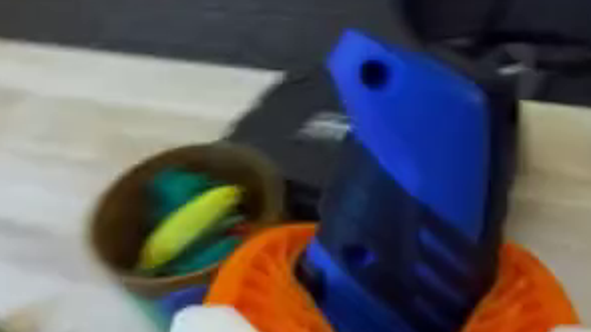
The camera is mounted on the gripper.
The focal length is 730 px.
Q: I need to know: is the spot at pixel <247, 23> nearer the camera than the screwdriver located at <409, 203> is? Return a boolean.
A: false
